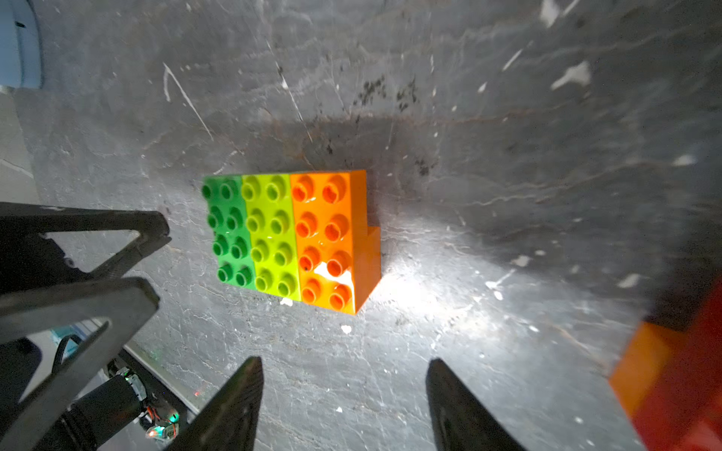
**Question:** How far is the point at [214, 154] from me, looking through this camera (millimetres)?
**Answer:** 193 millimetres

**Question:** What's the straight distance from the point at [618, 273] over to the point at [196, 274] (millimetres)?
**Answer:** 295 millimetres

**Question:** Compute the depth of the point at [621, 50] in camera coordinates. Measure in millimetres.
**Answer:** 89 millimetres

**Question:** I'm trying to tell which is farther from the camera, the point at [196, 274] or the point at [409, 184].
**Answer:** the point at [196, 274]

